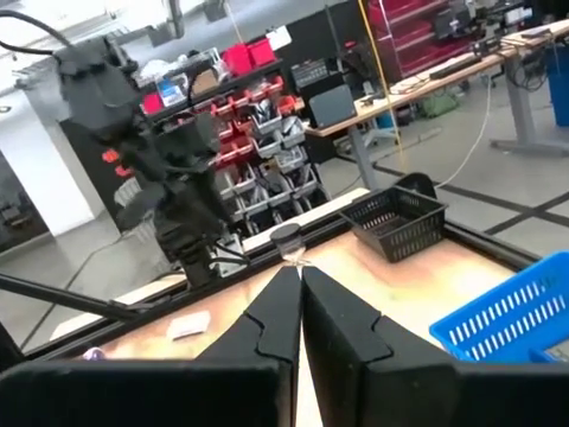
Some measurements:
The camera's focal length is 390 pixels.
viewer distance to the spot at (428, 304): 17.7 in
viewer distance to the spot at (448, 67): 100.0 in
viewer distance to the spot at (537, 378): 1.4 in
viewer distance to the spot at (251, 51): 88.1 in
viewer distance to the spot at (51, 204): 184.6 in
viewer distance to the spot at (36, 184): 181.9 in
